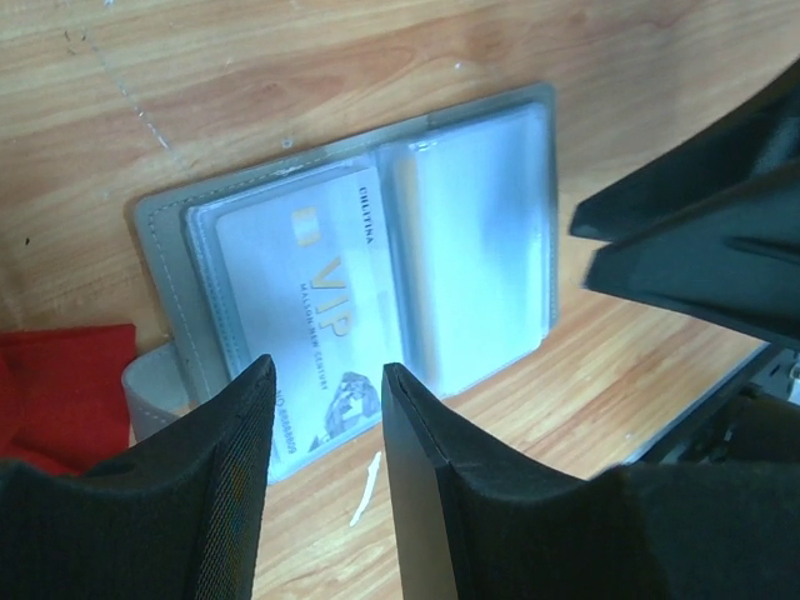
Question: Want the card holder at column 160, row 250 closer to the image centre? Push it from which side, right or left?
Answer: left

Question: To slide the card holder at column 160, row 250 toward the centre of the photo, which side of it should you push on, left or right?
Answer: left

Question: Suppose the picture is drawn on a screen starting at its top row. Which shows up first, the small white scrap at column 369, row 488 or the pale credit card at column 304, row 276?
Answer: the pale credit card

